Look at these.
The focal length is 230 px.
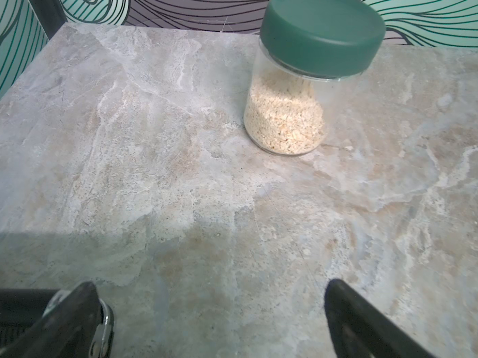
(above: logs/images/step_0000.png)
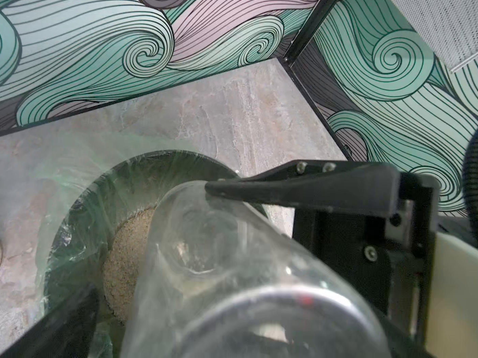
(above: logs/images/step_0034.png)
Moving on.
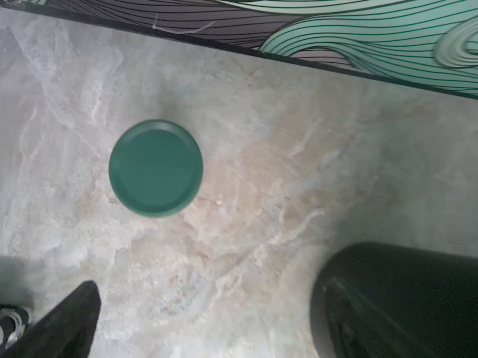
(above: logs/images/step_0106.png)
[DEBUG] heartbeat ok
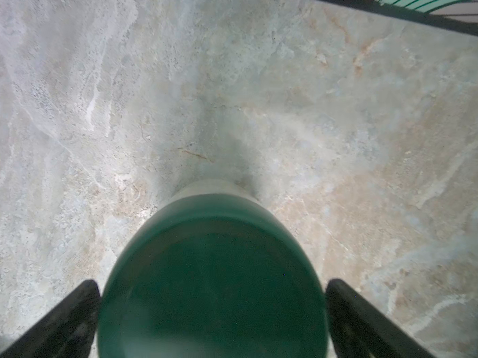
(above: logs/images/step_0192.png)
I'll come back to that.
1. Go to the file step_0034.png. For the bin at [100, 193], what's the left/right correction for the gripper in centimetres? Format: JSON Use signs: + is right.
{"right_cm": -10.3}
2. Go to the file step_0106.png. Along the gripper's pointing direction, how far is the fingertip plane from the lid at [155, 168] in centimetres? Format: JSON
{"result_cm": 11.3}
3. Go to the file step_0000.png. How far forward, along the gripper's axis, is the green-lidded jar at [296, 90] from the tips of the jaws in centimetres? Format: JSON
{"result_cm": 11.1}
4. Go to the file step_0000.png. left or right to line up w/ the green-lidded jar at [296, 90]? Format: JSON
{"result": "right"}
